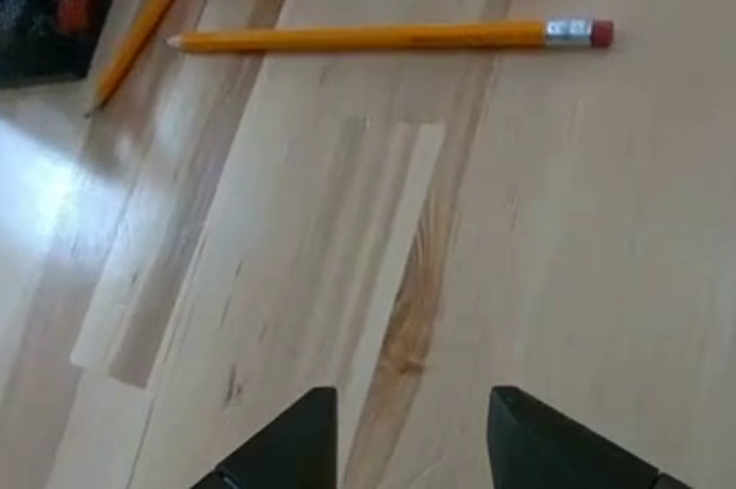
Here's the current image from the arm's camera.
(1) How far should the hand move laterally to line up with the pencil @ [561, 33] (mm)?
Solution: Right: 51 mm
(2) how far in front of the tool tip is the pencil @ [561, 33], along the approach
(Unit: mm)
Solution: 126 mm
